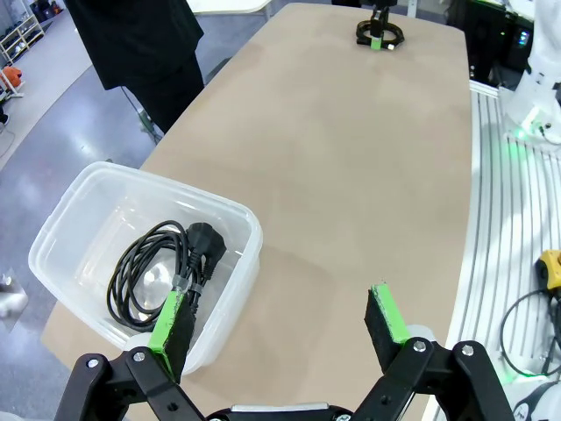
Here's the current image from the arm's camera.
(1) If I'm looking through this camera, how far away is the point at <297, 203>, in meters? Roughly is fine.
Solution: 0.50 m.
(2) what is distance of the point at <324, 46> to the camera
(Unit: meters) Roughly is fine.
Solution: 0.74 m.
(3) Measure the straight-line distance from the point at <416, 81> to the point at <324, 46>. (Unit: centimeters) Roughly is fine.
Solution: 26 cm.
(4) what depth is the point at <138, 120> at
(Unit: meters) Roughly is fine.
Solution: 2.11 m.
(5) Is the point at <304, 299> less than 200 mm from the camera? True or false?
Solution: False.
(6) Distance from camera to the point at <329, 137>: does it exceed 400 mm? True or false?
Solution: True.
